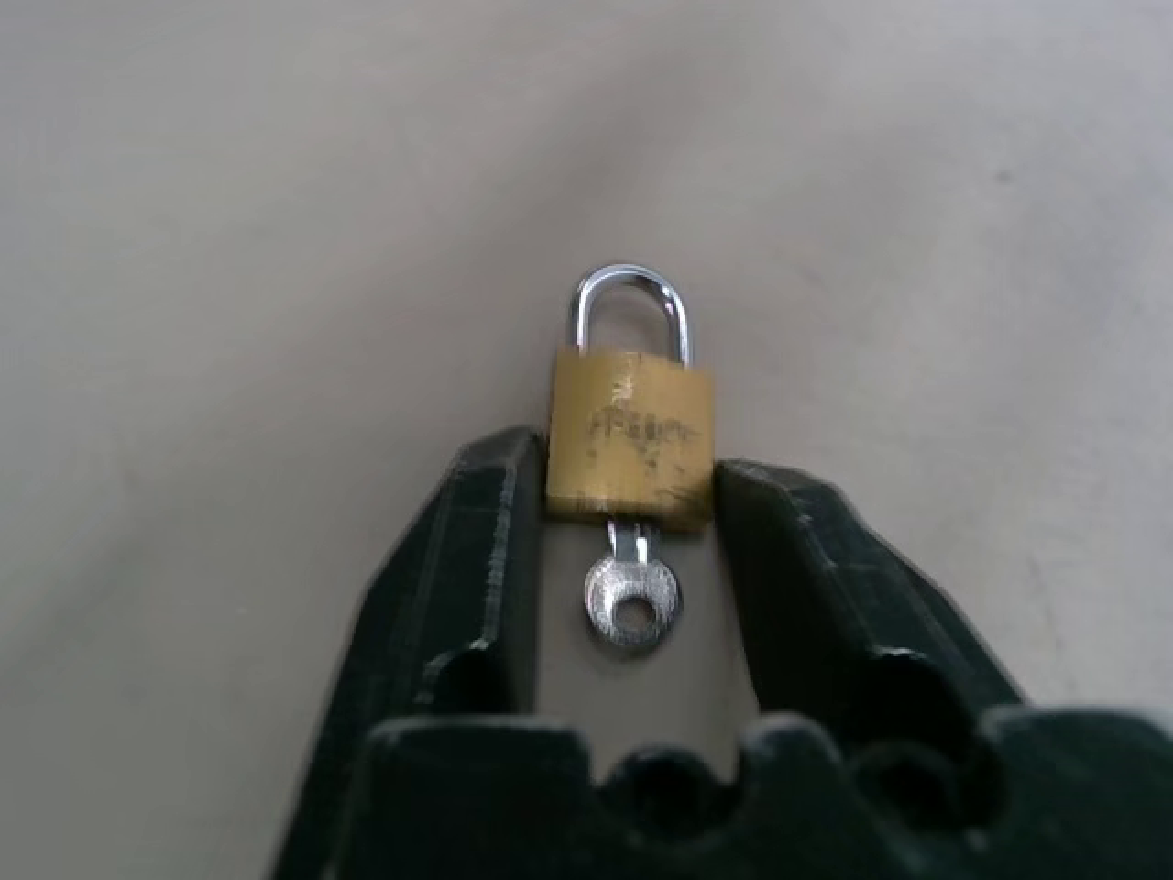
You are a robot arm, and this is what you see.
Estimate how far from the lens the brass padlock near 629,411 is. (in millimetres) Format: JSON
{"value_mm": 100}
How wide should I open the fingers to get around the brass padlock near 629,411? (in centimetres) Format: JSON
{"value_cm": 2.3}
